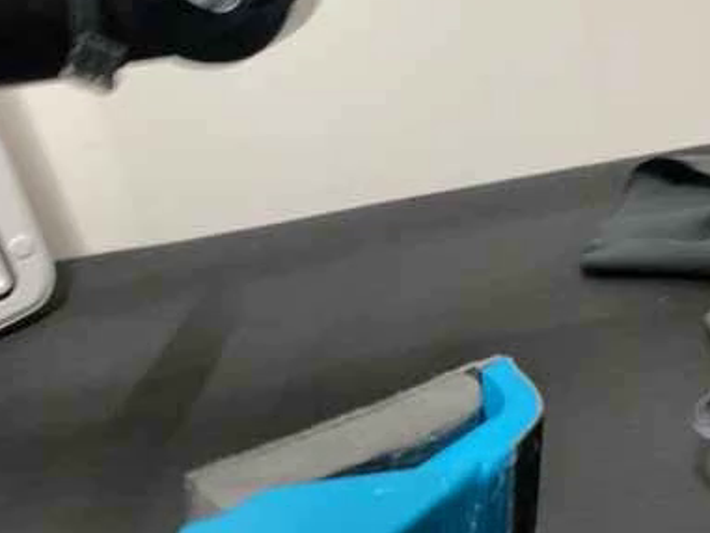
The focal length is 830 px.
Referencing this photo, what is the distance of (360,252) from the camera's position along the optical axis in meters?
0.644

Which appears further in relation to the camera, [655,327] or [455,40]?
[455,40]

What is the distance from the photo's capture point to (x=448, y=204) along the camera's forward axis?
700 mm

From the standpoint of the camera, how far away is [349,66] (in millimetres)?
690

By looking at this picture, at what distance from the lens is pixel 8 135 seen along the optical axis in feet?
2.418

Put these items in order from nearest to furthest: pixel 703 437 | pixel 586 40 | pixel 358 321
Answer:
pixel 703 437
pixel 358 321
pixel 586 40

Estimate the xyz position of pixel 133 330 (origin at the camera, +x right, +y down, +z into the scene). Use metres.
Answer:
(-0.158, 0.047, 0.606)

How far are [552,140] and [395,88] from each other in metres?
0.139

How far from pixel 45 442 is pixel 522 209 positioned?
0.377 m

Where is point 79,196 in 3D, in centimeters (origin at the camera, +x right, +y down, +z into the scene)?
(-24.2, -6.1, 75.5)

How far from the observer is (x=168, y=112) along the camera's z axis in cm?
71.9

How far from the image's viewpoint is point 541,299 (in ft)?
1.655

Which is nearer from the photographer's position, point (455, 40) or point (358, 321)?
point (358, 321)

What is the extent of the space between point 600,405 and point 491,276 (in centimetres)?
17.3

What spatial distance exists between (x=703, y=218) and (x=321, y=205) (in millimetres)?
326

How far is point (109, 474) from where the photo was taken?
1.430 feet

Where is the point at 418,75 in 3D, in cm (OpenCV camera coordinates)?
(5.2, -15.6, 68.8)

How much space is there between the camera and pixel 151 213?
2.480 ft

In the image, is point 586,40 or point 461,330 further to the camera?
point 586,40

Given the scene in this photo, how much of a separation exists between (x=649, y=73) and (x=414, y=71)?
0.623 ft

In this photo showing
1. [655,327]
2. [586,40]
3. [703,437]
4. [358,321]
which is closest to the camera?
[703,437]

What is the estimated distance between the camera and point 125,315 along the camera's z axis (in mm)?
636

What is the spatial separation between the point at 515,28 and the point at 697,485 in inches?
17.37
